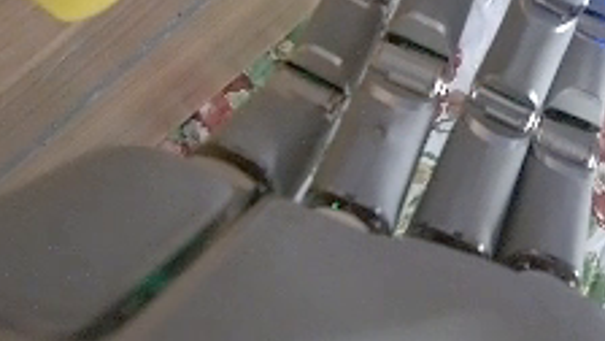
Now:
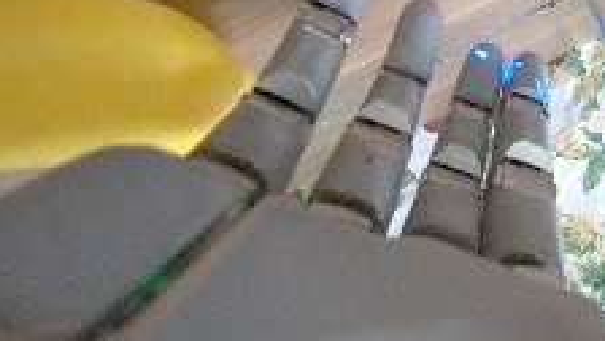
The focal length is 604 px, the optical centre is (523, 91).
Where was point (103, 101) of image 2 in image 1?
out of view
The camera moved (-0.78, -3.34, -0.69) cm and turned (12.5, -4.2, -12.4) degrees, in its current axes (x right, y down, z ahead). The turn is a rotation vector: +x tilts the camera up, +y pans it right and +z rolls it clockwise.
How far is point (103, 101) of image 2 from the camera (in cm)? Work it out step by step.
Match in image 1: out of view, so can't triangulate
Depth by eye ≈ 12.2 cm
